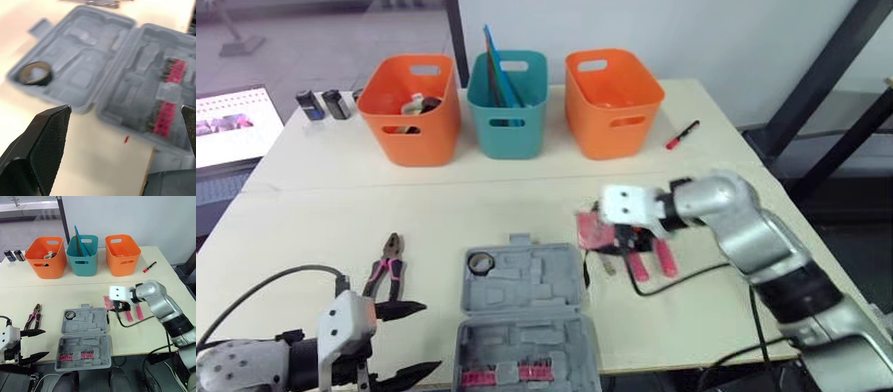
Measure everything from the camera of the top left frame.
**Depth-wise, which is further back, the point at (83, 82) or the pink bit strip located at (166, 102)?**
The point at (83, 82).

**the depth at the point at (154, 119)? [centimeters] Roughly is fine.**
19 centimeters.

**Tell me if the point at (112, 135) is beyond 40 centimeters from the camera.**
No.

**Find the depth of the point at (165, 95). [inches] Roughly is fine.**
8 inches.

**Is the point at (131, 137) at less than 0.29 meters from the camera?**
Yes.

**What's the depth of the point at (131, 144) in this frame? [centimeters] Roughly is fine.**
18 centimeters.

